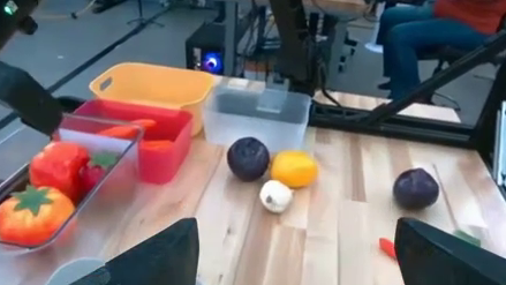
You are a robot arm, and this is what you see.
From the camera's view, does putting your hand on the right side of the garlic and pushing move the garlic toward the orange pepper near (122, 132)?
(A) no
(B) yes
B
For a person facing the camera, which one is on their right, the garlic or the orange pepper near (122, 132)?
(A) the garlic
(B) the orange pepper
B
